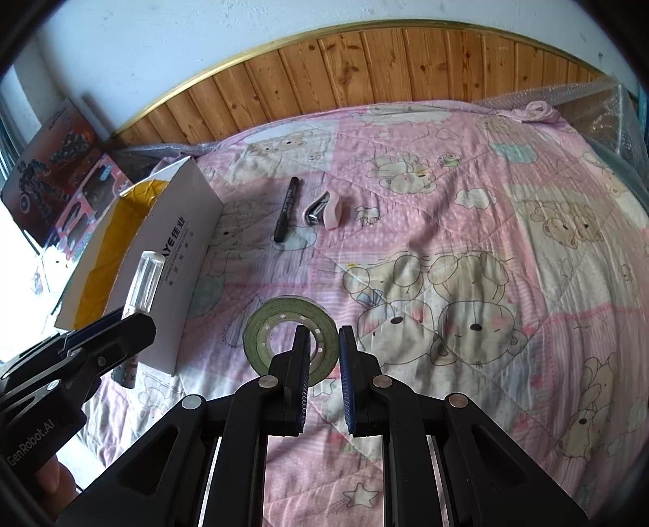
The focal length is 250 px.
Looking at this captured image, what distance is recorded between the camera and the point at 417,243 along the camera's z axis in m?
0.27

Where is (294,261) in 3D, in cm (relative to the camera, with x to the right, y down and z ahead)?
(-3.3, -0.9, 30.6)

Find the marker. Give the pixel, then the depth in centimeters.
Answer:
[287,209], 35.0 centimeters

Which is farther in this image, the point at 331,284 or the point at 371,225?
the point at 371,225

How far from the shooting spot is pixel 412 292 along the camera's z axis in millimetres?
241

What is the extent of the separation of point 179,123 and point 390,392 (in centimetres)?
80.1

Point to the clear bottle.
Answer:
(144, 284)

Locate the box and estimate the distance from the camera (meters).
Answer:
[179, 260], 0.300 meters

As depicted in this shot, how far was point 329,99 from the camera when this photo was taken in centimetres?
49.4

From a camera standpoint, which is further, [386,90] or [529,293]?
[386,90]

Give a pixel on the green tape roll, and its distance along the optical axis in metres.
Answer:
(260, 337), 0.116 metres

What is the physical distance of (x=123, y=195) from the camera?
1.235ft

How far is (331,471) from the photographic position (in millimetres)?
164

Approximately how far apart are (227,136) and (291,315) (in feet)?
2.21

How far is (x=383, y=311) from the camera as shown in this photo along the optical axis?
240mm

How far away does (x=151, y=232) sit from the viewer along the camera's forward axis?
0.830ft

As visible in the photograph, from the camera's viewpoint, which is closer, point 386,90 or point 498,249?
point 498,249

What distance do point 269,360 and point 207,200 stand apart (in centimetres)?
34.3

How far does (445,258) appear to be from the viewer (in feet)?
0.82

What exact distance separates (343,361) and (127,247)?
0.52m

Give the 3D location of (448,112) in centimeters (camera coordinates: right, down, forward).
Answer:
(29.1, -35.5, 43.3)
